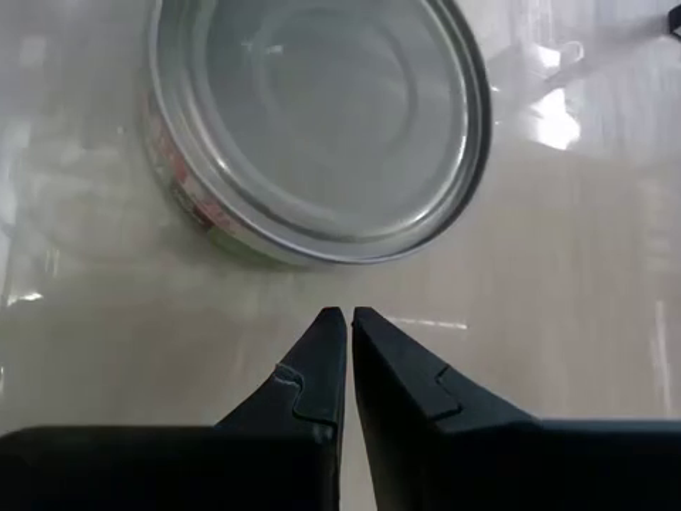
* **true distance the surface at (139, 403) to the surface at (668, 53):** 0.292 m.
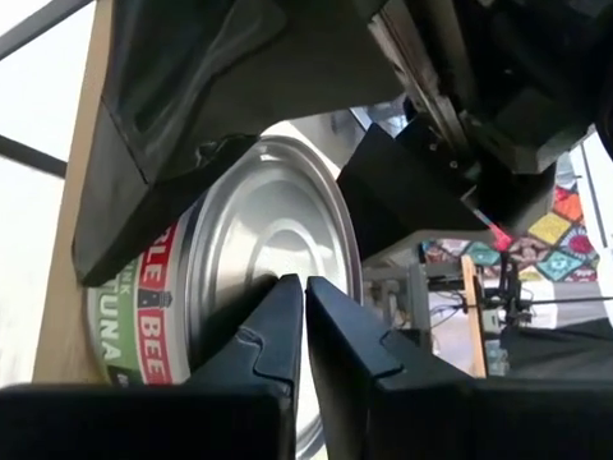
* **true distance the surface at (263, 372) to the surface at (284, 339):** 0.011 m.
